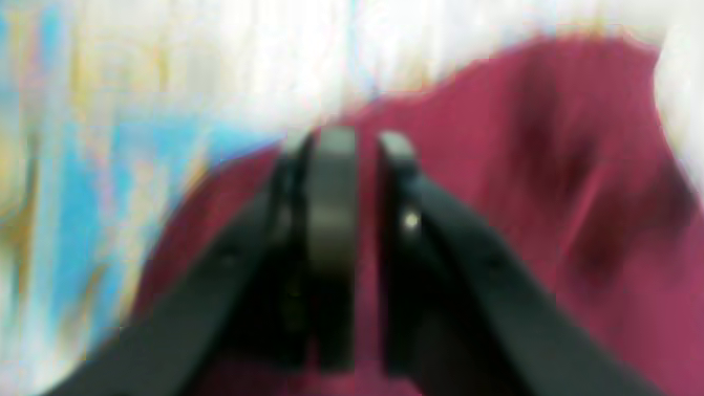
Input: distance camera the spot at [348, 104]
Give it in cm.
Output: About 20.8 centimeters from the camera.
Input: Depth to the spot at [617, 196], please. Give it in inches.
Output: 8.9 inches or so.
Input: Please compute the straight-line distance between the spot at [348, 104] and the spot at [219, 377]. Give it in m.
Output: Straight line: 0.148 meters.
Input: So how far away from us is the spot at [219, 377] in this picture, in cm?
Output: Approximately 7.1 centimeters.
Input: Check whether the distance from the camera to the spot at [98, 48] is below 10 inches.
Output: Yes
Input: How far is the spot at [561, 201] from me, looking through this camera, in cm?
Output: Approximately 22.2 centimeters.
